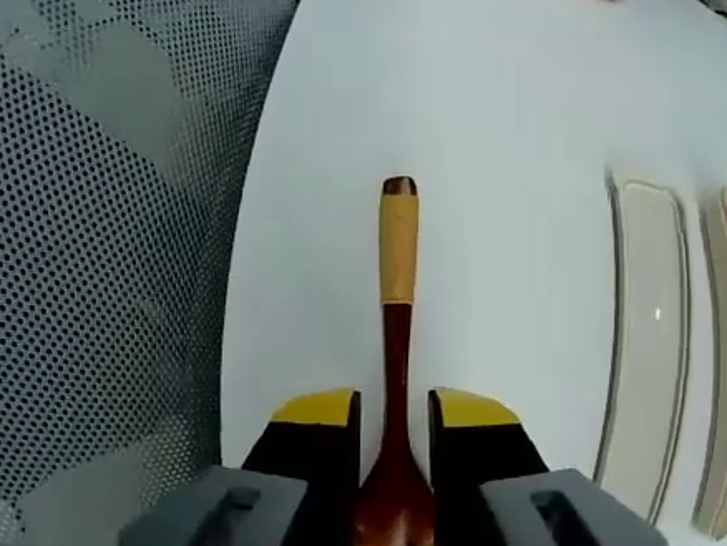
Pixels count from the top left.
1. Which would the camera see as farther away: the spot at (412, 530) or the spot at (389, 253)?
The spot at (389, 253)
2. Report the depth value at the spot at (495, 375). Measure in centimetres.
Approximately 13.4 cm
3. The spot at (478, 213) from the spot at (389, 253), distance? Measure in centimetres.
Approximately 4.5 cm
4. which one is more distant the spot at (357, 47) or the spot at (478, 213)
The spot at (357, 47)
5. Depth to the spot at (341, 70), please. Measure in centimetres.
Approximately 16.7 cm
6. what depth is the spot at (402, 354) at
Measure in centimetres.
Approximately 13.5 cm
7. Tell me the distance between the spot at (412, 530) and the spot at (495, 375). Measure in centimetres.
Approximately 7.1 cm
